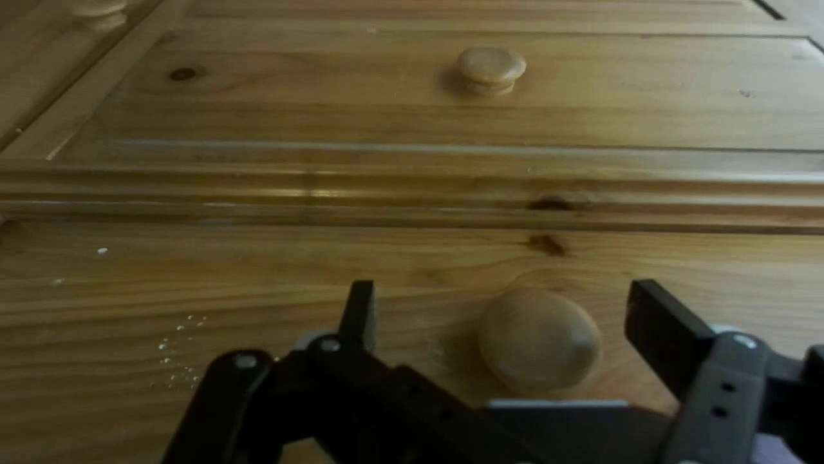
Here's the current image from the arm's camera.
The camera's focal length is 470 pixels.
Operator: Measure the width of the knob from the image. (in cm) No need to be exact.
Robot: around 5cm
